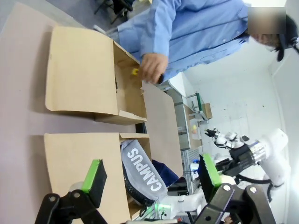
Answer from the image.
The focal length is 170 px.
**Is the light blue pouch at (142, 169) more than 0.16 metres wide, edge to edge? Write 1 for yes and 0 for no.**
0

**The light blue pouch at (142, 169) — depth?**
Approximately 0.51 metres.

